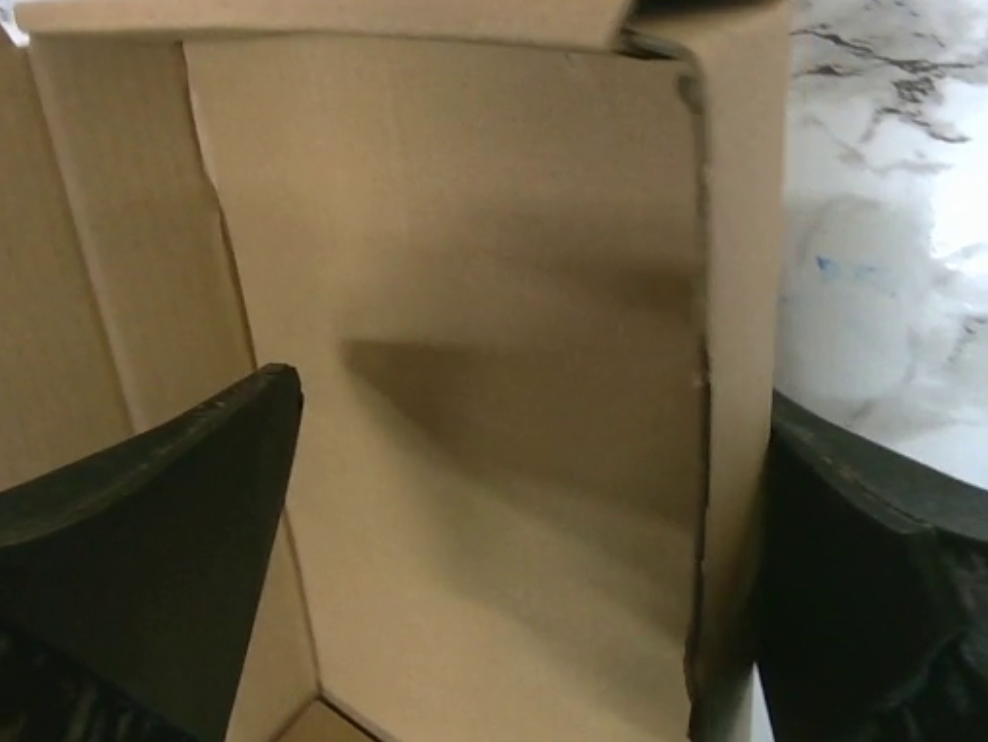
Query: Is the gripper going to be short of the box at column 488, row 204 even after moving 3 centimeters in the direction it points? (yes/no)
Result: no
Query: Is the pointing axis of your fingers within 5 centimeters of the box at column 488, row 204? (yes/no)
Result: yes
